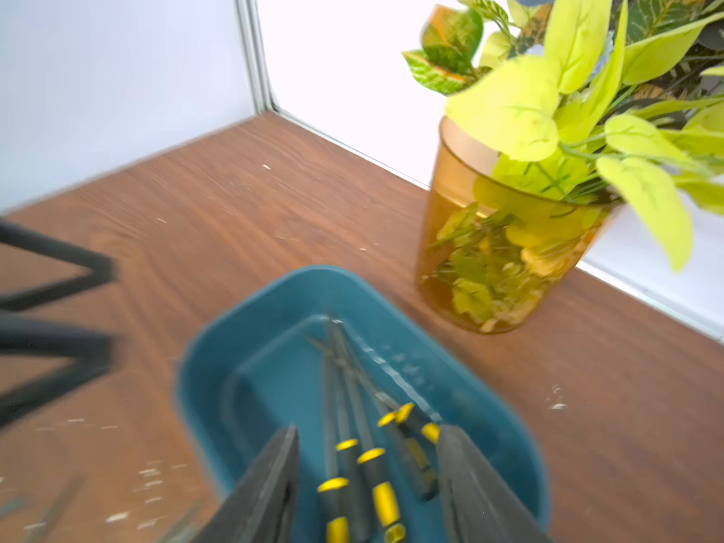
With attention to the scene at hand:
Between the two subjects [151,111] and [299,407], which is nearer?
[299,407]

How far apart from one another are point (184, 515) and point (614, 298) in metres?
0.50

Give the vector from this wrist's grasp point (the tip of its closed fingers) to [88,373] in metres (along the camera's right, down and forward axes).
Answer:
(-0.107, -0.012, 0.023)

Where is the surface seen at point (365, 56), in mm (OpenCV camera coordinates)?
(5, -307, 468)

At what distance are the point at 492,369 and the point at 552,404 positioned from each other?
0.188 feet

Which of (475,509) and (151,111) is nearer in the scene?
(475,509)

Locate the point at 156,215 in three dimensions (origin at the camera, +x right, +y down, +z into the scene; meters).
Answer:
(-0.313, -0.080, 0.448)

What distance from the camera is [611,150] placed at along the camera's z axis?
0.19 m

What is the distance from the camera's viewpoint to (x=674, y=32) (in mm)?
173

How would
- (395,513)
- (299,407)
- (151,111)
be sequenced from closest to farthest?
(395,513), (299,407), (151,111)

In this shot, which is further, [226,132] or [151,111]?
[226,132]

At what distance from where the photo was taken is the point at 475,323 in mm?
329

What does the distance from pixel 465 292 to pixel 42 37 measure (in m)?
0.63

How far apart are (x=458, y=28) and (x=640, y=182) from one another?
166 millimetres

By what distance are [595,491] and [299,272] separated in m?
0.30

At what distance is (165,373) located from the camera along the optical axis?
0.940 feet

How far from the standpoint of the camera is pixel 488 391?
0.760ft

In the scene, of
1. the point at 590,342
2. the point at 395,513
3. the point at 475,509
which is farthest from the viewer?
the point at 590,342

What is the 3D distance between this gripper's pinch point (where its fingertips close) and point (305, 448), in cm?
18.6

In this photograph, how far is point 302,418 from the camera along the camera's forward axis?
0.27 meters

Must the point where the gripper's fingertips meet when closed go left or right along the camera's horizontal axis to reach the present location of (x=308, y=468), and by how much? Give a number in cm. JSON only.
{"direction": "left", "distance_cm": 3.9}

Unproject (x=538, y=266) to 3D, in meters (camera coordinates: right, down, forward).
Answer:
(0.149, -0.004, 0.267)

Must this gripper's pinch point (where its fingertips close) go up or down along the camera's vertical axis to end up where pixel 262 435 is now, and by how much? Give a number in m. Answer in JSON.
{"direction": "down", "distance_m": 0.080}

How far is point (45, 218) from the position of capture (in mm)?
426

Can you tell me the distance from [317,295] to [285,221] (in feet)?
0.62

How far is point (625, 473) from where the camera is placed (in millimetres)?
264

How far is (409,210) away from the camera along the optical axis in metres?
0.49
